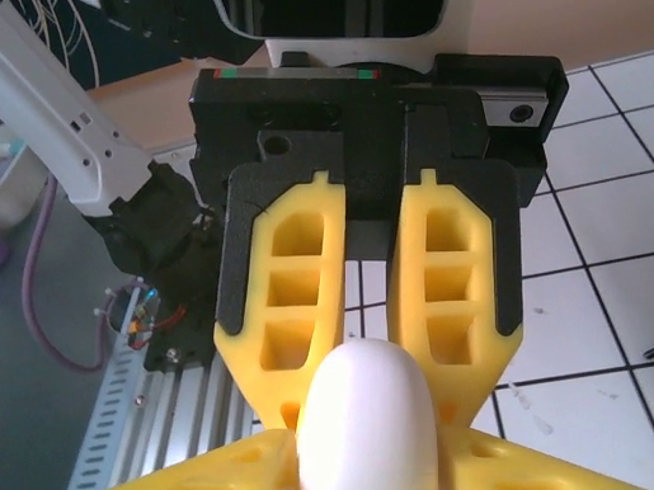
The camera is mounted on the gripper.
[request] I'd like to know which is nearer the camera: the point at [494, 180] or the point at [28, 408].
[reply] The point at [494, 180]
[request] Range to the point at [478, 191] (millimeters)?
[reply] Approx. 110 mm
[request] Distance of the point at [245, 430] from the lens (millimeters)?
[reply] Approx. 415 mm
